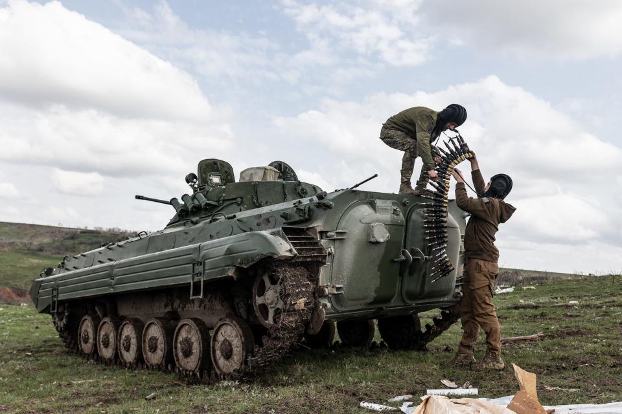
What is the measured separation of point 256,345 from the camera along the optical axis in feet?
28.1

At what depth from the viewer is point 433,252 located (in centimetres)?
933

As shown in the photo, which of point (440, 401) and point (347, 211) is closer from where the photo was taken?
point (440, 401)

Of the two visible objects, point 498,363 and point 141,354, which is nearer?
point 498,363

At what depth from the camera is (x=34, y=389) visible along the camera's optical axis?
352 inches

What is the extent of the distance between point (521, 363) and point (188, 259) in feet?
17.0

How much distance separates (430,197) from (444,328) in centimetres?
287

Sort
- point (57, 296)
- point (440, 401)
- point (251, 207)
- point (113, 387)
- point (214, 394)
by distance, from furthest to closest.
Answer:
point (57, 296) > point (251, 207) > point (113, 387) > point (214, 394) > point (440, 401)

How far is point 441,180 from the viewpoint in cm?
905

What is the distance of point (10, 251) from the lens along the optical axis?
146 ft

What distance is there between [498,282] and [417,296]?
22.6 metres

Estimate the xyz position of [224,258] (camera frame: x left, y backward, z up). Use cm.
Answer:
(116, -812, -69)

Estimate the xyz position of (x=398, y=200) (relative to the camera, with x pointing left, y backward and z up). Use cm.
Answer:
(-132, -918, 9)

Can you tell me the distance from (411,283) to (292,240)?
2354 millimetres

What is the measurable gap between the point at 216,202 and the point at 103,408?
4.89 meters

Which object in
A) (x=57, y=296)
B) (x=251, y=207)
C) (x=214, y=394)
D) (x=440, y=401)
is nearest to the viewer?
(x=440, y=401)

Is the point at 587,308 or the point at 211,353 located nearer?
the point at 211,353

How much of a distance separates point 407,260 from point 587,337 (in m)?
4.28

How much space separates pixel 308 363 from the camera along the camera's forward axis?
9.49 meters

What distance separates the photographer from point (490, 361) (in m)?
8.58

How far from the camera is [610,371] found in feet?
26.6

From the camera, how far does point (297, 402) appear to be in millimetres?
6785

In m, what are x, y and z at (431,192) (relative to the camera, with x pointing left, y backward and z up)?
(-1.86, -9.38, 0.23)
